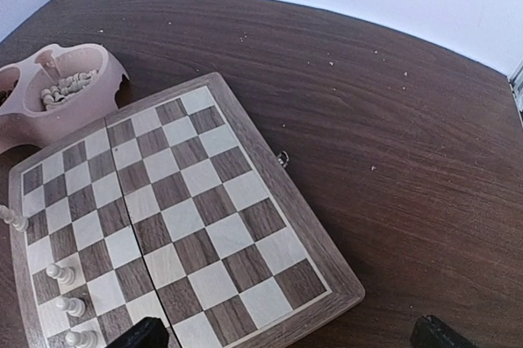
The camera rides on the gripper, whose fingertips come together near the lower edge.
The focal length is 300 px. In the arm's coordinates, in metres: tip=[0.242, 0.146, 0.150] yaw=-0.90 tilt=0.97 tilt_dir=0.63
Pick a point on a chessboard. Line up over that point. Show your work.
Chessboard: at (176, 218)
Going straight down, the gripper lands at: (281, 343)
Gap right in the picture: about -0.087 m
Gap up in the picture: about 0.097 m
Picture right, in the arm's axes = (cos(yaw), sin(yaw)) = (cos(-0.90), sin(-0.90)) = (0.622, -0.783)
Picture up, in the arm's axes = (-sin(yaw), cos(yaw)) = (0.783, 0.622)
Move = gap right * picture right + gap up * picture up = -0.087 * (0.622, -0.783) + 0.097 * (0.783, 0.622) = (0.022, 0.128) m
New position = tip + move = (0.242, 0.146) + (0.022, 0.128) = (0.264, 0.274) m
Length of the move = sqrt(0.022^2 + 0.128^2) = 0.130 m
Lined up before the move (within 0.02 m)? 0.130 >= 0.02, so no
